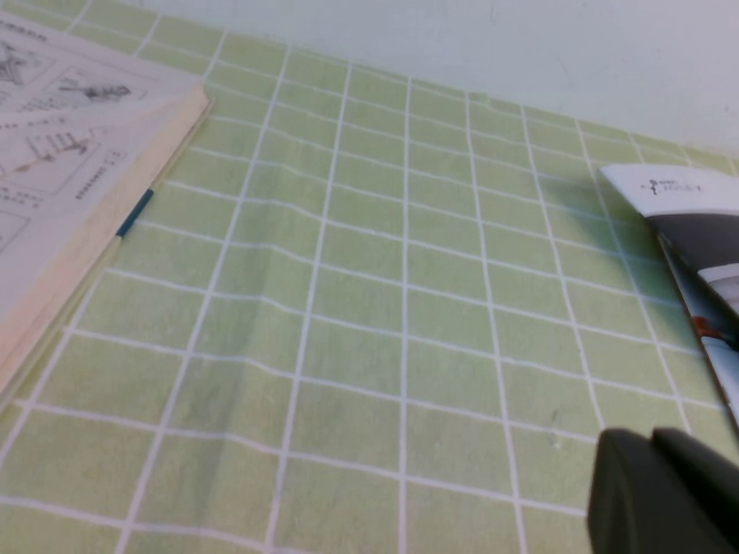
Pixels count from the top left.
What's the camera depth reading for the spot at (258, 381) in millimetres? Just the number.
303
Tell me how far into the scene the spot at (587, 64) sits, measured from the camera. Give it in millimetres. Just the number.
565
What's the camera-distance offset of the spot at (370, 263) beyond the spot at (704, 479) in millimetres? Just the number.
288
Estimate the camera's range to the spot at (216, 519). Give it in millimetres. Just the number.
253
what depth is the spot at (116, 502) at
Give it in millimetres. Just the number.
247
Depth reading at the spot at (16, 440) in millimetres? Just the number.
253
